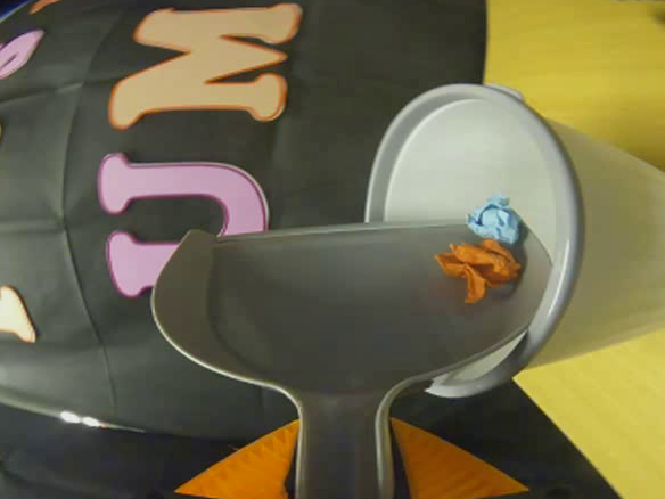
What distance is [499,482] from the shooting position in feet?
0.232

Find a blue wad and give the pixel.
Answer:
(497, 218)

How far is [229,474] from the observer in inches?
3.24

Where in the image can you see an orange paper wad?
(478, 268)

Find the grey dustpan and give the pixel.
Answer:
[322, 311]

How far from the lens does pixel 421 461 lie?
0.284 ft

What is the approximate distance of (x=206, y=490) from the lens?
0.234 ft

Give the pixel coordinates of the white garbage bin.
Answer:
(629, 243)
